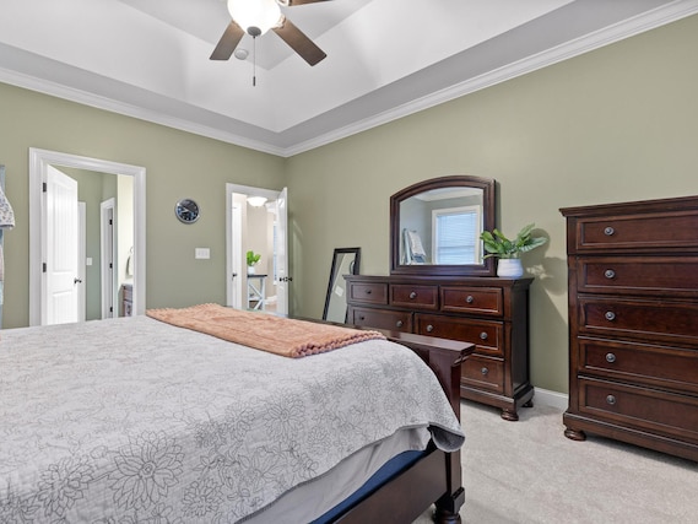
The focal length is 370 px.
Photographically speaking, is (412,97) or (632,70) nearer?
(632,70)

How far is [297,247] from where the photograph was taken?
4992 mm

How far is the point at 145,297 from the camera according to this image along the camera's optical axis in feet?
12.3

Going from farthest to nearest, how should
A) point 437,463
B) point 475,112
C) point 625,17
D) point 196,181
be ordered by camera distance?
point 196,181, point 475,112, point 625,17, point 437,463

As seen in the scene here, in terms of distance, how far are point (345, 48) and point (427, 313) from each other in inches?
95.3

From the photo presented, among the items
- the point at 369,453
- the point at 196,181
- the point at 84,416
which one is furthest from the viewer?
the point at 196,181

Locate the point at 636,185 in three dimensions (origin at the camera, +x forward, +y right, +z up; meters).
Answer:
(2.58, 1.92, 0.51)

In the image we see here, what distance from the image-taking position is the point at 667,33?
8.16 ft

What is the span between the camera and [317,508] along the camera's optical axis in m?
1.01

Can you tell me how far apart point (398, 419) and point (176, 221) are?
139 inches

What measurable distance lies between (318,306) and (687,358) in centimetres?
346

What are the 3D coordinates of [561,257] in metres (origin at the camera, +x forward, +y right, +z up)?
(2.85, 1.59, 0.04)

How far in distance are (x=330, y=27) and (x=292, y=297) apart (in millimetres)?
3174

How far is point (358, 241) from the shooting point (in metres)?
4.22

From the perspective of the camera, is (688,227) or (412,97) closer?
(688,227)

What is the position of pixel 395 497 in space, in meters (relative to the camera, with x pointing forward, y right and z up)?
(1.28, 0.16, -0.81)

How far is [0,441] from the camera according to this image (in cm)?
68

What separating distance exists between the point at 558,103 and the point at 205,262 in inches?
147

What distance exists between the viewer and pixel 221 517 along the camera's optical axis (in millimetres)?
791

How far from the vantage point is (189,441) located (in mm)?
781

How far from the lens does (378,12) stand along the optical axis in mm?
2963

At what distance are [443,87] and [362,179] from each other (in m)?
1.24
